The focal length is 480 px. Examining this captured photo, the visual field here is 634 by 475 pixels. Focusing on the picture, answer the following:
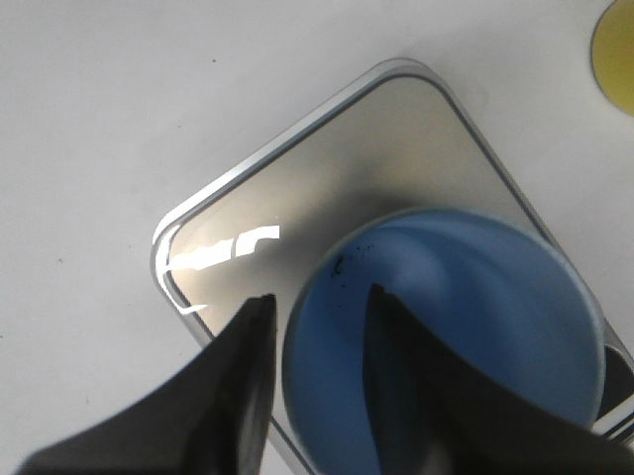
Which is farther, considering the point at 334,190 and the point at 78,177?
the point at 78,177

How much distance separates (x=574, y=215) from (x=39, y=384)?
0.858ft

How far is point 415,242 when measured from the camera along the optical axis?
18.4 centimetres

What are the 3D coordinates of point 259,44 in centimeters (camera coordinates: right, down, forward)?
(-2.7, -7.9, 22.3)

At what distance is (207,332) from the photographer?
19.4 centimetres

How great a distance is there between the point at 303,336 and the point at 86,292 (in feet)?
0.425

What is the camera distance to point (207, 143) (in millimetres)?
224

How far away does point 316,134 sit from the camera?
19.2 cm

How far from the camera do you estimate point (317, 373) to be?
150 millimetres

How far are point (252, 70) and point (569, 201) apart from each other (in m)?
0.160

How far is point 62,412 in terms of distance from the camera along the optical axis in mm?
228

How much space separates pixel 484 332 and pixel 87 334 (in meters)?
0.176

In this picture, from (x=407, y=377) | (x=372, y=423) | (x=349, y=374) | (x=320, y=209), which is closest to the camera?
(x=407, y=377)

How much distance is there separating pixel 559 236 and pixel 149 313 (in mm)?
196

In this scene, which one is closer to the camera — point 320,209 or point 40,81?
point 320,209

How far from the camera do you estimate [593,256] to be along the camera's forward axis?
9.12 inches

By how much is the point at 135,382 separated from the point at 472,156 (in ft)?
0.597

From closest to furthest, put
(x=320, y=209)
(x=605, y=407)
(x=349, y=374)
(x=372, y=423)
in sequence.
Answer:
(x=372, y=423) → (x=349, y=374) → (x=320, y=209) → (x=605, y=407)

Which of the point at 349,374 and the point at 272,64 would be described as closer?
the point at 349,374

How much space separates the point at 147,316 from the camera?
0.228 m

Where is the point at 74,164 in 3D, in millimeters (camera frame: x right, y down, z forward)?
(-111, -23, 224)

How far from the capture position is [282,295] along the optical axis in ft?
0.635

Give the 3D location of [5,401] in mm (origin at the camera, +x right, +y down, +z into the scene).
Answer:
(-145, 86, 227)
